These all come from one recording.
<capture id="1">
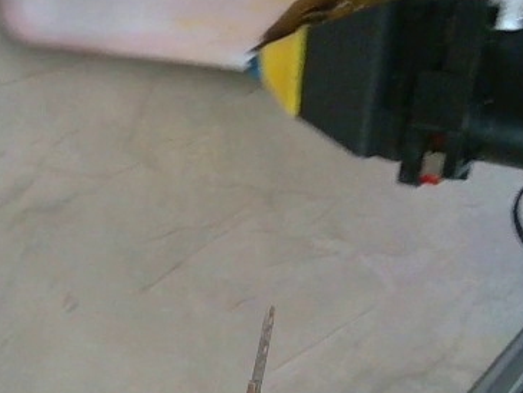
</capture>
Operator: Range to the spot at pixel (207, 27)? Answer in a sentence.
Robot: The spot at pixel (207, 27) lies at roughly 23.6 cm from the camera.
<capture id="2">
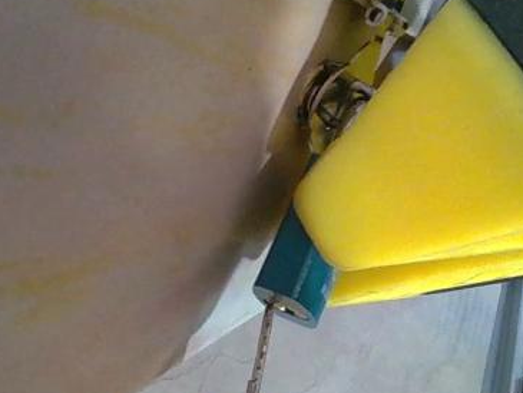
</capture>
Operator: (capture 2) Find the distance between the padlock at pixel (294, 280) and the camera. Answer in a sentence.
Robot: The padlock at pixel (294, 280) lies at roughly 8.7 cm from the camera.
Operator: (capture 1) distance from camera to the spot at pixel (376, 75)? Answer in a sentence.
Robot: The spot at pixel (376, 75) appears at a camera distance of 21.9 cm.
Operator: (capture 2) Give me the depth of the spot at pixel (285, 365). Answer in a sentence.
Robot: The image puts the spot at pixel (285, 365) at a depth of 27.9 cm.
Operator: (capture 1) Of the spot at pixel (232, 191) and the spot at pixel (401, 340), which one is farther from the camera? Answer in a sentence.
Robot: Seen from the camera, of the spot at pixel (401, 340) and the spot at pixel (232, 191) the further one is the spot at pixel (401, 340).
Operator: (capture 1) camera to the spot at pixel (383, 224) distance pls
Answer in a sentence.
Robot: The spot at pixel (383, 224) is at a depth of 37.4 cm.
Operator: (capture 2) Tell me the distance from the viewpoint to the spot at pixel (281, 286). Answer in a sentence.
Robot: The scene depth at the spot at pixel (281, 286) is 8.7 cm.
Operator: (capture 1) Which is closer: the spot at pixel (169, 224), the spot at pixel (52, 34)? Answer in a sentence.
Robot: Between the spot at pixel (52, 34) and the spot at pixel (169, 224), the nearer to the camera turns out to be the spot at pixel (52, 34).
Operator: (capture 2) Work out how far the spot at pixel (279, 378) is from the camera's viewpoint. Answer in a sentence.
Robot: The spot at pixel (279, 378) is at a depth of 27.0 cm.
